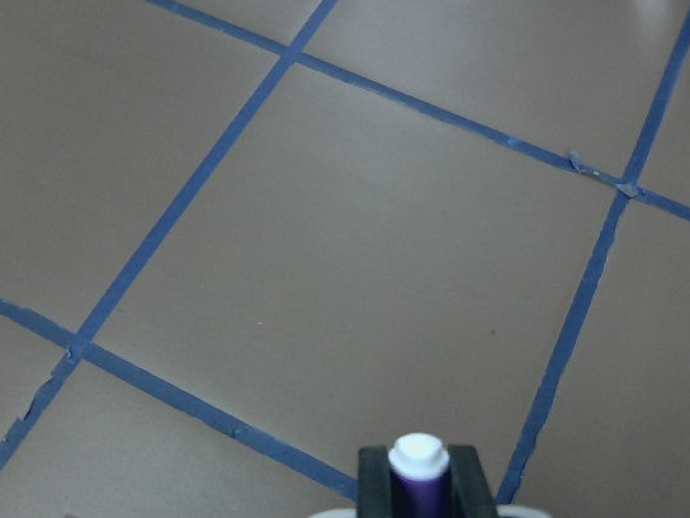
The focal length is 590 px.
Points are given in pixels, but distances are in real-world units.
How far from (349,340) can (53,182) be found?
214 millimetres

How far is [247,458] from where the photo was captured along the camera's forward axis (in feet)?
1.004

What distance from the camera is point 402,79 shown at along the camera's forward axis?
0.412m

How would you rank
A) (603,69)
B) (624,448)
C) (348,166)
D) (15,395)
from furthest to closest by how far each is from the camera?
1. (603,69)
2. (348,166)
3. (15,395)
4. (624,448)

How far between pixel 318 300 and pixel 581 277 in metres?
0.157

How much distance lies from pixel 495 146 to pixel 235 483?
0.259 m

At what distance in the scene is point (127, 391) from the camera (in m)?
0.323

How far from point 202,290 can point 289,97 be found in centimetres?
14.9

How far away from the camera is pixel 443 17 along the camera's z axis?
436 millimetres

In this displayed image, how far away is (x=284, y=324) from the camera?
33.7 centimetres

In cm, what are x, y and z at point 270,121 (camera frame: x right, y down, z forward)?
(-4.9, -9.2, 39.9)

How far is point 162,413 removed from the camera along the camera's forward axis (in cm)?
31.8

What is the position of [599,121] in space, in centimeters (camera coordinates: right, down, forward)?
(17.2, -9.3, 39.4)

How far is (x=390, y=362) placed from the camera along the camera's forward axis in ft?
1.070

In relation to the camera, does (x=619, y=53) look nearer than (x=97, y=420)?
No

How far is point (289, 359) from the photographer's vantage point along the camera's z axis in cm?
32.8

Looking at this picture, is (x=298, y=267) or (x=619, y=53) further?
(x=619, y=53)

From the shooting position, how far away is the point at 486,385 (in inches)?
12.58

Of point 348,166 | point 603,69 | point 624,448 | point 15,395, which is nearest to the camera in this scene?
point 624,448

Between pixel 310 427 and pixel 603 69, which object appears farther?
pixel 603 69

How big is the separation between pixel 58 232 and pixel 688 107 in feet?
1.380

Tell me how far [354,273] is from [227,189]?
99mm

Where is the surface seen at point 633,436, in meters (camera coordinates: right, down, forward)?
(0.154, 0.095, 0.306)
